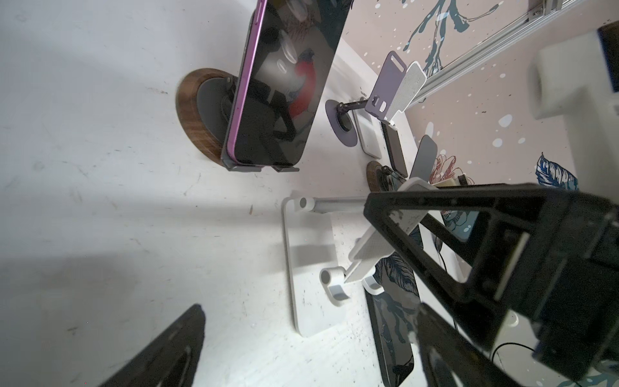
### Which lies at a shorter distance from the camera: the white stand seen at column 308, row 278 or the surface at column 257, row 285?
the surface at column 257, row 285

